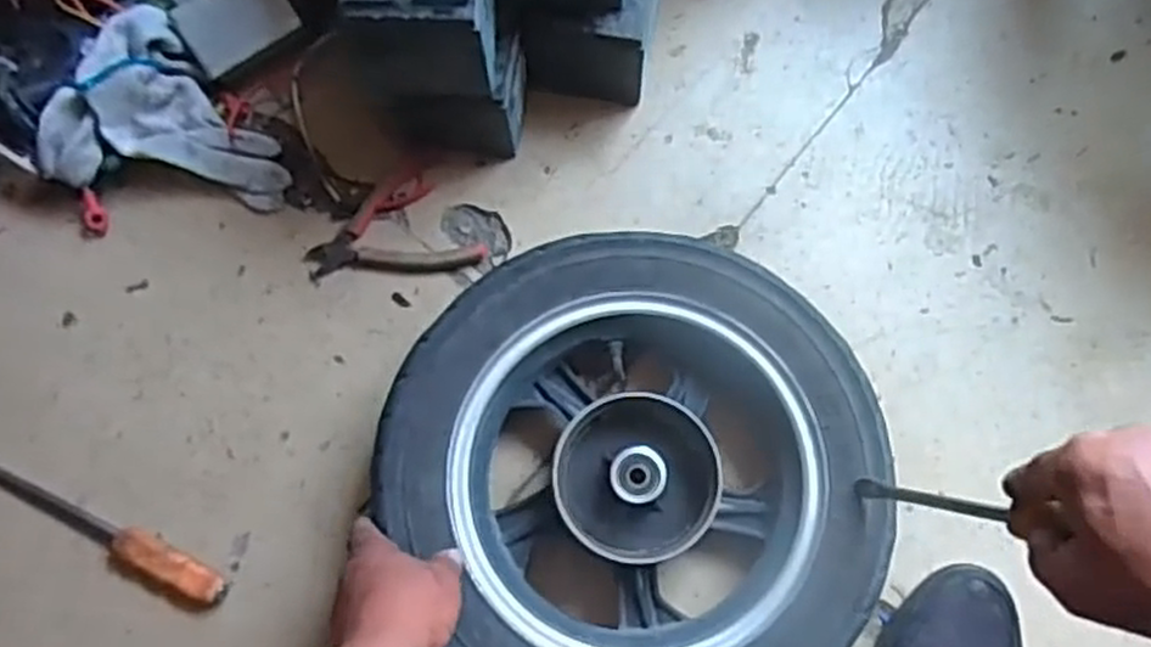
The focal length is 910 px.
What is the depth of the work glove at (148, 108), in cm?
77.9
